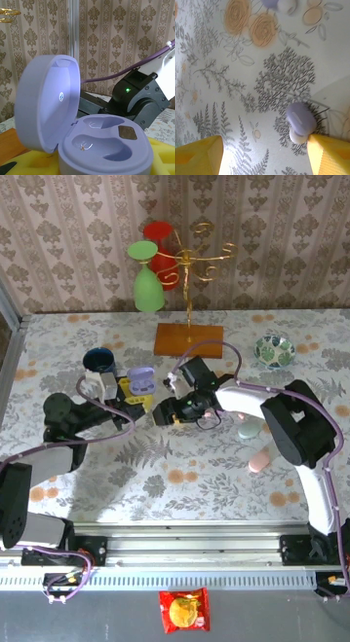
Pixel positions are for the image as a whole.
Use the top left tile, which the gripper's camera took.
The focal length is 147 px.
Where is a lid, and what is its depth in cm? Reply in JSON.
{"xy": [47, 102], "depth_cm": 6.9}
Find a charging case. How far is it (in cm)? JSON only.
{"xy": [106, 168], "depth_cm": 4.7}
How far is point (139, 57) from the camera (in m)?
0.75
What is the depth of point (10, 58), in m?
0.54
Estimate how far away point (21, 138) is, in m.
0.05
